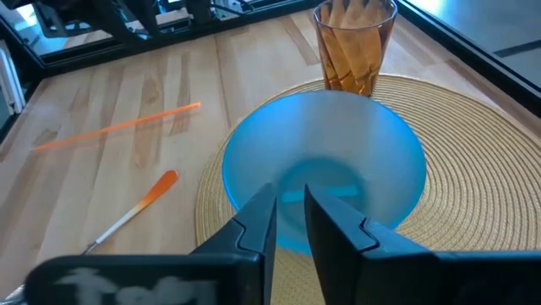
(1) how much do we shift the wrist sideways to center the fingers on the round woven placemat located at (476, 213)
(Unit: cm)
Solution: 18.1 centimeters to the right
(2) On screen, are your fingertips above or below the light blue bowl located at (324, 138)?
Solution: below
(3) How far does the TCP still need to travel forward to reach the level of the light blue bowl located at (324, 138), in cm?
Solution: about 20.4 centimeters
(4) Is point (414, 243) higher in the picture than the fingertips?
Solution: no
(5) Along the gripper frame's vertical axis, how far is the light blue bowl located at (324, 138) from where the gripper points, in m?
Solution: 0.041 meters down
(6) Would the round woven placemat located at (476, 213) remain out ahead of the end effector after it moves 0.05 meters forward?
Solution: yes
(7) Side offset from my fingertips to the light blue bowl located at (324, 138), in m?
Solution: 0.051 meters to the right
